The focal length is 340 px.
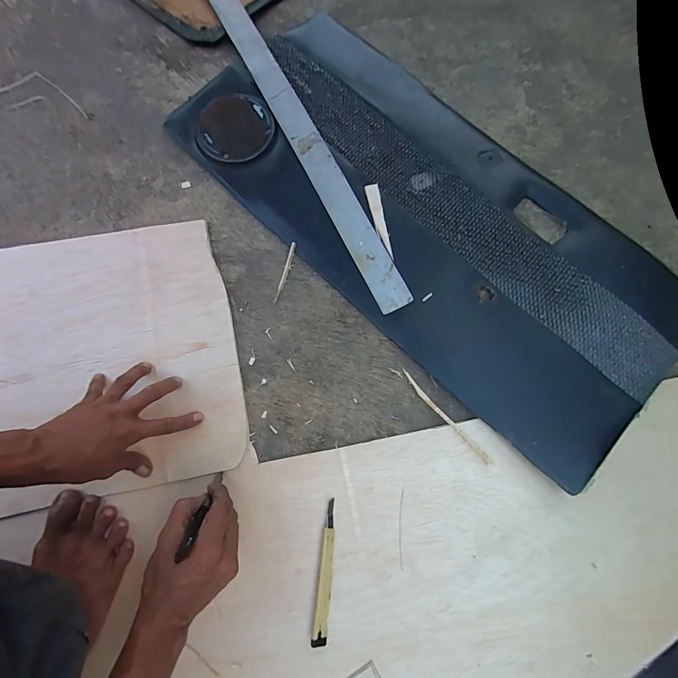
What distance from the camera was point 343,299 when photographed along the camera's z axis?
1.712ft

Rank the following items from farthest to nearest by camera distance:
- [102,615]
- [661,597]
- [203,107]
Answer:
[203,107]
[661,597]
[102,615]

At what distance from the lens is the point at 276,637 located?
395mm

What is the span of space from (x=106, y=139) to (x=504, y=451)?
0.78m

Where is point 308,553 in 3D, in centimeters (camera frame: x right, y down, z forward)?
(-3.9, 27.6, 42.2)

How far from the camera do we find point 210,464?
0.45m

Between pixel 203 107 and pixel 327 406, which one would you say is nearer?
pixel 327 406

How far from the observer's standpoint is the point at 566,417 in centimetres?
46.1

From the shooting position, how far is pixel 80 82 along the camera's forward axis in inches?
23.50

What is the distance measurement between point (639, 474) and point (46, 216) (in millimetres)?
931

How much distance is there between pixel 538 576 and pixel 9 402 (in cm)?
72.3

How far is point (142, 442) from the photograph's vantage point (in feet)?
1.42

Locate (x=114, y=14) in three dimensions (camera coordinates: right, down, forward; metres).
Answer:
(-0.397, -0.572, 0.647)

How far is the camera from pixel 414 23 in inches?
26.95

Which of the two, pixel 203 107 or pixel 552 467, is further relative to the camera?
pixel 203 107

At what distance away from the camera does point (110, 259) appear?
0.51m

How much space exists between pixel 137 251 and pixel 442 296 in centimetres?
45.3

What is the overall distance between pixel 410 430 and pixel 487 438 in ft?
0.35

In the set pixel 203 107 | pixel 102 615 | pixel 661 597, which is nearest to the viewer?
pixel 102 615

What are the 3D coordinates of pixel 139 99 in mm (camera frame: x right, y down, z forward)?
(-333, -396, 599)

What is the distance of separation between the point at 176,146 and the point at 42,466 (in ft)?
1.65

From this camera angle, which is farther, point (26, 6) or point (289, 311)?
point (26, 6)

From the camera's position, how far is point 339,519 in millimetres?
435
